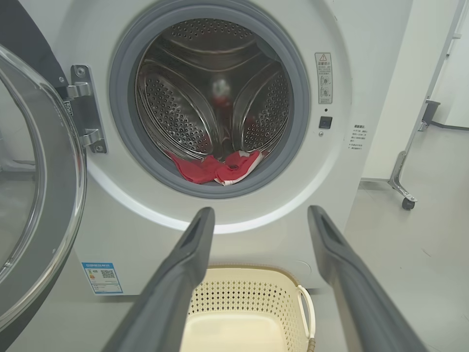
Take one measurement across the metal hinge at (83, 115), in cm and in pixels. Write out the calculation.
Real size ~ 13.3 cm
Edges: (72, 65), (91, 151)
Size in pixels = sqrt((91 - 72)**2 + (151 - 65)**2) = 88 px
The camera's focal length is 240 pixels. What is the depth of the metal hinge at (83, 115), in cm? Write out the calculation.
Depth = focal length * real size / size in pixels = 240 * 13.3 / 88 = 36.3 cm
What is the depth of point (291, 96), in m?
0.40
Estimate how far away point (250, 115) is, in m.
0.71
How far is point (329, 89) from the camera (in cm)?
38.9
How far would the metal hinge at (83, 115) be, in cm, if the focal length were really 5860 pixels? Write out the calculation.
Depth = focal length * real size / size in pixels = 5860 * 13.3 / 88 = 885.7 cm
